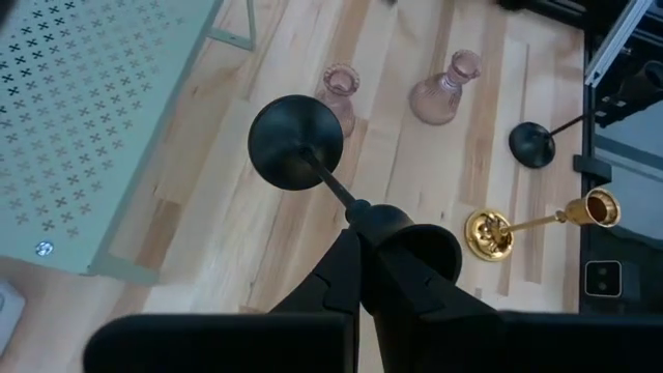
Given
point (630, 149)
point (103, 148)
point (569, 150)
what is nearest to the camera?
point (103, 148)

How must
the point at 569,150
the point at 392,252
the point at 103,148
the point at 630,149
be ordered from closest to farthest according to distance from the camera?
the point at 392,252 < the point at 103,148 < the point at 569,150 < the point at 630,149

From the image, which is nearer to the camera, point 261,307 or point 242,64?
point 261,307

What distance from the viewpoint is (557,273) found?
441 mm

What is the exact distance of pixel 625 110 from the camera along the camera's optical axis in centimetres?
70.5

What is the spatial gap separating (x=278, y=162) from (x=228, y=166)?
0.26 m

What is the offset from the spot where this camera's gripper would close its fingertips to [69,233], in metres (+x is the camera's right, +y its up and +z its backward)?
(-0.184, -0.010, -0.110)

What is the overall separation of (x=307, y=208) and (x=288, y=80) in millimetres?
179

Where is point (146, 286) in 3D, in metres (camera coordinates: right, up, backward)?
(-0.201, -0.104, -0.357)

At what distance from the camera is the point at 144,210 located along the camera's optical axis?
37.8 centimetres

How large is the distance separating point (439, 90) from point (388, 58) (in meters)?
0.10

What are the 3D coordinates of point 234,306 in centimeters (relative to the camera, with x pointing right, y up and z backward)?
(-10.9, -12.8, -36.7)

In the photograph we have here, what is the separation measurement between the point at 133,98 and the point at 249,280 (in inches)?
8.60

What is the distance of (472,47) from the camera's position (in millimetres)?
526

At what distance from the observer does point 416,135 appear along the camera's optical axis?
0.46m

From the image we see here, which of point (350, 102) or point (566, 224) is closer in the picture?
point (350, 102)

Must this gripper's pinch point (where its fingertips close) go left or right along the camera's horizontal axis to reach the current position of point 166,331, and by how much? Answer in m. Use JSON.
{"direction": "left", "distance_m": 0.028}

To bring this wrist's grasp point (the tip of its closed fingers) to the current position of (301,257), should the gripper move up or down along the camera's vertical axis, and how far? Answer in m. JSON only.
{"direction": "down", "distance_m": 0.060}

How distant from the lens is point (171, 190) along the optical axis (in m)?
0.39

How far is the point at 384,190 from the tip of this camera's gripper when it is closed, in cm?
32.8

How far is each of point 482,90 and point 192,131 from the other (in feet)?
1.37

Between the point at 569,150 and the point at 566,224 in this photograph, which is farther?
the point at 569,150

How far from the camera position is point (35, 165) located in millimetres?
231

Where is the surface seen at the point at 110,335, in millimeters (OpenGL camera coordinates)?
(-24, -15, -35)

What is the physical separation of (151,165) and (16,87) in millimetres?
157

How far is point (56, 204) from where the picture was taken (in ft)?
0.74

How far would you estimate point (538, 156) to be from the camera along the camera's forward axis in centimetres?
47.2
